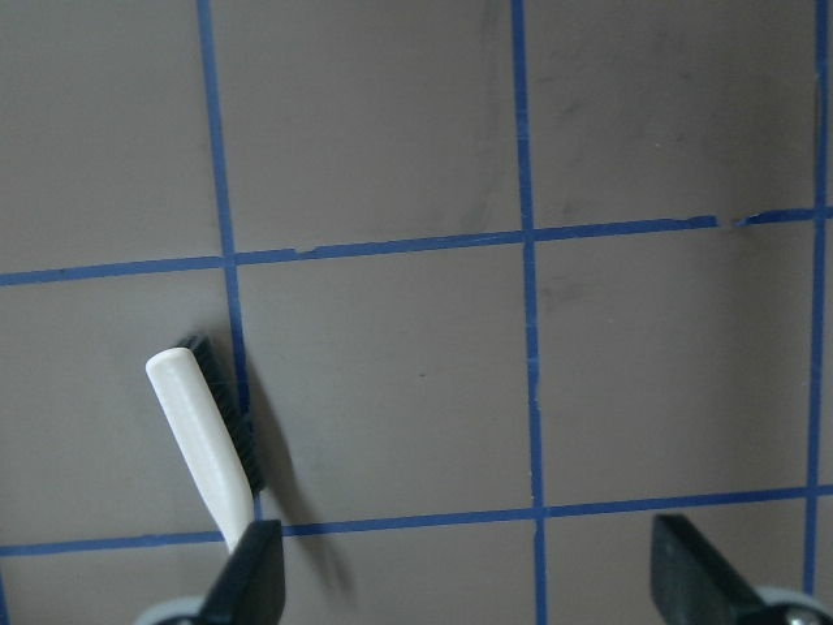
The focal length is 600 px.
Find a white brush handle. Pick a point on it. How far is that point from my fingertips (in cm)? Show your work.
Where the fingertips would meet: at (465, 534), depth ≈ 16.0 cm
White brush handle: at (175, 374), depth ≈ 44.7 cm
Forward = object depth - fingertip depth = 44.7 - 16.0 = 28.7 cm
Right of the fingertips ≈ -19.6 cm
Down from the fingertips ≈ -1.1 cm
Distance = √(forward² + right² + down²) = √(28.7² + (-19.6)² + (-1.1)²) = 34.8 cm
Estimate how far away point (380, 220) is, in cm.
48.6
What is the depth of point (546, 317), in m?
0.50
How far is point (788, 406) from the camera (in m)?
0.51
